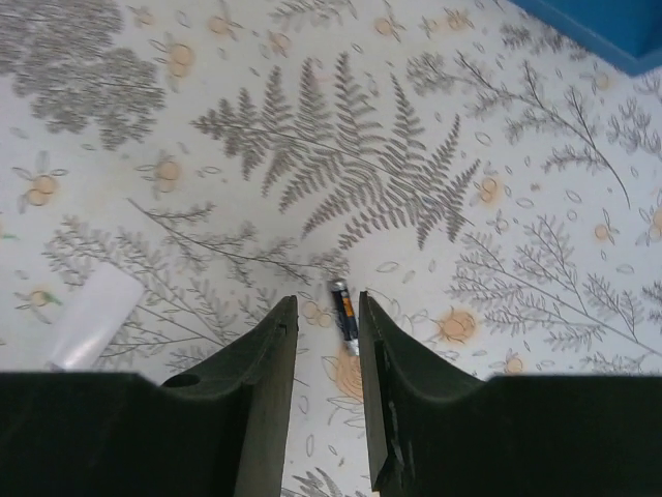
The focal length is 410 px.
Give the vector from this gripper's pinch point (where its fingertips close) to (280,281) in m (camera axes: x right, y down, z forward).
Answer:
(-0.026, -0.004, 0.073)

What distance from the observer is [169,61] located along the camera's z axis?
0.207 meters

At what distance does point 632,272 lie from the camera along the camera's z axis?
0.820 ft

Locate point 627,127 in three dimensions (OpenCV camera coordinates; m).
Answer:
(0.179, -0.075, 0.242)

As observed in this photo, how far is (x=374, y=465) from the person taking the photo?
0.320 ft

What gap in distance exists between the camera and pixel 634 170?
245 mm

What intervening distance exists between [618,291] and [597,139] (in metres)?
0.094

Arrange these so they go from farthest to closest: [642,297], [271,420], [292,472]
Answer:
[642,297] > [292,472] > [271,420]

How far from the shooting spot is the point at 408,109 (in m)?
0.225

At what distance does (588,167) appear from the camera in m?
0.241

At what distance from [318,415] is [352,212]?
0.116 m

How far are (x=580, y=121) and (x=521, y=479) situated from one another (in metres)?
0.265

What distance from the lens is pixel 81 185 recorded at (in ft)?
0.676

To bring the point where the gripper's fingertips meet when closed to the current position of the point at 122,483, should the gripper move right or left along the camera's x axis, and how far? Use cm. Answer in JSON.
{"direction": "left", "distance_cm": 1.6}

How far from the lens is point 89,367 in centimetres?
20.8

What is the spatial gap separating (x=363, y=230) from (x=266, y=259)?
5.6 centimetres

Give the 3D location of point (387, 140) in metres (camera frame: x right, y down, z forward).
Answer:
(0.031, -0.062, 0.224)

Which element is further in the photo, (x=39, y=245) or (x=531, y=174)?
(x=531, y=174)

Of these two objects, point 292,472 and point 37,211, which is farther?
point 292,472

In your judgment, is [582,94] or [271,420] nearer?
[271,420]

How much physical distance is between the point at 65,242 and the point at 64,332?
4.6 centimetres

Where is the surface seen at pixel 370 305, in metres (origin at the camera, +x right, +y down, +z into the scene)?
(0.013, 0.017, 0.133)

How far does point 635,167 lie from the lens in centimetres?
24.5

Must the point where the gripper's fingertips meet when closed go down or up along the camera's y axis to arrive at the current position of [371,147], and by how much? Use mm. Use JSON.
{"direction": "up", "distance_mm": 77}

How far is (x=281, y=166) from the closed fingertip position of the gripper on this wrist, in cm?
9.9

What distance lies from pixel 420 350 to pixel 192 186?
16.1cm

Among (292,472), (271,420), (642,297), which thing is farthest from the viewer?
(642,297)
